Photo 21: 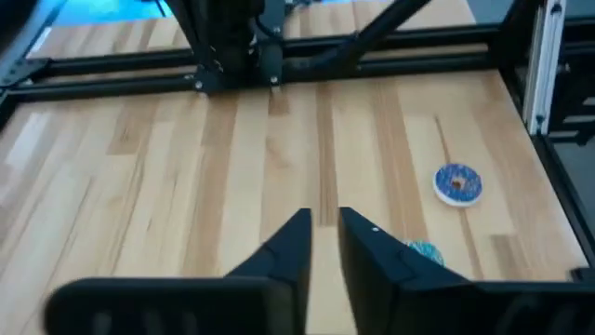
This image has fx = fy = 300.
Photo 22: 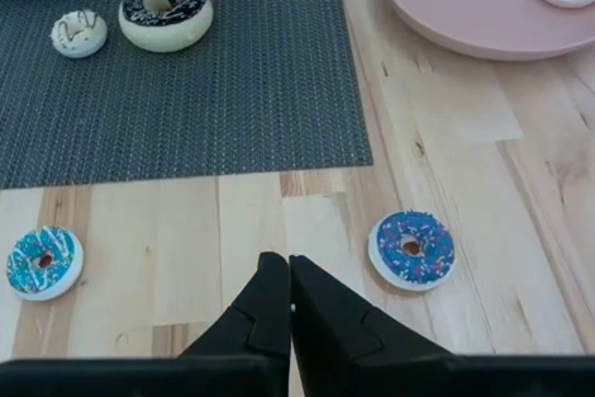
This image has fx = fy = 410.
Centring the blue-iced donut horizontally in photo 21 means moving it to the left.
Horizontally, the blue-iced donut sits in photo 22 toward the right.
